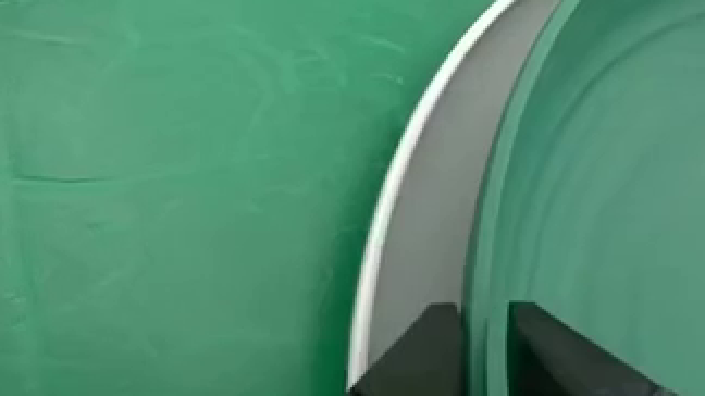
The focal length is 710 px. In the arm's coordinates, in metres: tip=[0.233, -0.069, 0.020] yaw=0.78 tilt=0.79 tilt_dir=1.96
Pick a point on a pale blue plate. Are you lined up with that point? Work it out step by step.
Pale blue plate: pixel (414, 257)
Going straight down, the gripper lands at: (400, 360)
Offset right in the picture: about -0.001 m
Offset up in the picture: about 0.019 m
Picture right, in the arm's axes = (cos(yaw), sin(yaw)) = (cos(0.78), sin(0.78)) = (0.711, 0.703)
Picture up, in the arm's axes = (-sin(yaw), cos(yaw)) = (-0.703, 0.711)
Move = offset right * picture right + offset up * picture up = -0.001 * (0.711, 0.703) + 0.019 * (-0.703, 0.711) = (-0.014, 0.013) m
Target = tip + move = (0.233, -0.069) + (-0.014, 0.013) = (0.219, -0.056) m
Distance to move = sqrt((-0.014)^2 + 0.013^2) = 0.019 m
Lined up (within 0.02 m)? 0.019 < 0.02, so yes
